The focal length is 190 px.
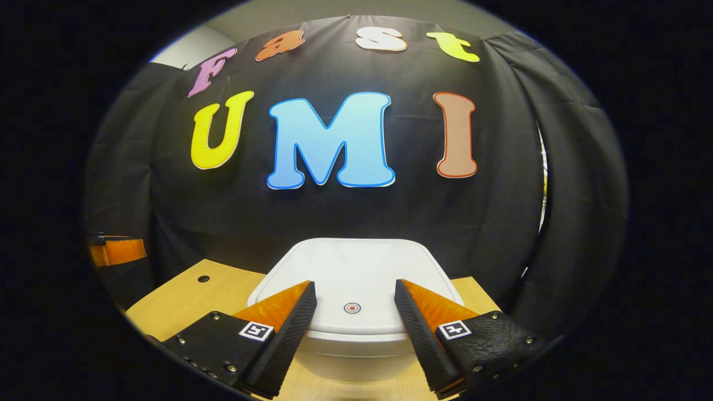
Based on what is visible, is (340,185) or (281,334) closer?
(281,334)

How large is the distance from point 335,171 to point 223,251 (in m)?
0.565

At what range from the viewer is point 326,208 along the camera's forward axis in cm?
49.2

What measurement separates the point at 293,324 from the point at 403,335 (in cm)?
8.4

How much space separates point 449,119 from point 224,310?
91.6 centimetres

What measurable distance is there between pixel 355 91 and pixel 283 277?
52.3 cm

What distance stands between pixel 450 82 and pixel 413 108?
20.9 cm

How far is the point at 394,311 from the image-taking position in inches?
4.94

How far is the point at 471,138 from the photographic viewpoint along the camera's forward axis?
1.461ft

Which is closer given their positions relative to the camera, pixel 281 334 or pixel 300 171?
pixel 281 334

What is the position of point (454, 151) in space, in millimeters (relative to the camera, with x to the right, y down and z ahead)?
(279, -161, 453)

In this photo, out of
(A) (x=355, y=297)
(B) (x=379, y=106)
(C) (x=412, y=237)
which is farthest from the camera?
(C) (x=412, y=237)

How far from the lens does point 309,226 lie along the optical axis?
1.656 ft

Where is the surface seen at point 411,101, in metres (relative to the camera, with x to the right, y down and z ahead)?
(0.158, -0.320, 0.432)

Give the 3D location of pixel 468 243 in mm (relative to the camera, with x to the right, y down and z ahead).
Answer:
(376, 161, 514)

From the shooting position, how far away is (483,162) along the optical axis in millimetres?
461

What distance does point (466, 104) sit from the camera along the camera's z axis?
0.422 meters

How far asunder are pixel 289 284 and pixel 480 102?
28.68 inches

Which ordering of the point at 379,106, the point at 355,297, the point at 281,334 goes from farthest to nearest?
the point at 379,106 > the point at 355,297 > the point at 281,334

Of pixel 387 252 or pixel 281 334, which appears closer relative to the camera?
pixel 281 334

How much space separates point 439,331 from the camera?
0.195 ft

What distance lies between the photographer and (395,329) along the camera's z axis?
0.105 metres

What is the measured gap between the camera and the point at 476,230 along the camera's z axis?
0.505m
